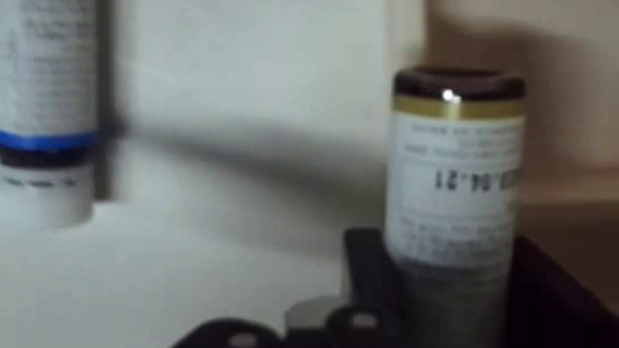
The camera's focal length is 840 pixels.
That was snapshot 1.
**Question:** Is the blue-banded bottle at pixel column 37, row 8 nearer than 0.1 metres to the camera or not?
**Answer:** no

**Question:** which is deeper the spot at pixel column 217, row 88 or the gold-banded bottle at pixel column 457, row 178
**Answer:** spot at pixel column 217, row 88

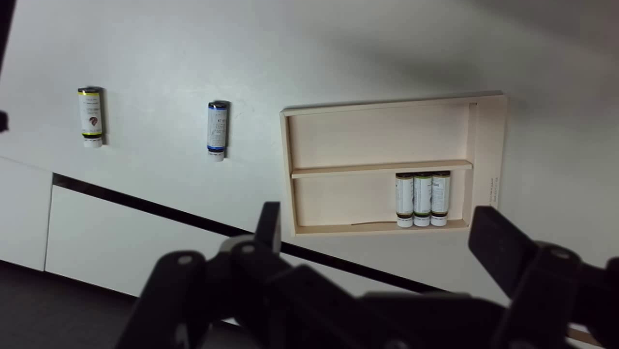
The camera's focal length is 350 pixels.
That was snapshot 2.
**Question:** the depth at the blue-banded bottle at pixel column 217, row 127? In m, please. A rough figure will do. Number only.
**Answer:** 0.47

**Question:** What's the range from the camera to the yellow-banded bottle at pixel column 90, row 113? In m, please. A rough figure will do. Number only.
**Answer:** 0.47

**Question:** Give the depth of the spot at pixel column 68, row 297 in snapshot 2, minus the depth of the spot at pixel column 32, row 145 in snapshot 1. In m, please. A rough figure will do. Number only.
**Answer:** 0.38

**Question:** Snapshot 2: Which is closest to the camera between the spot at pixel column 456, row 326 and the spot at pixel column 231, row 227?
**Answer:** spot at pixel column 456, row 326

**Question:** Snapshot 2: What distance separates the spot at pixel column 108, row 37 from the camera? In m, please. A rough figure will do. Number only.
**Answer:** 0.46

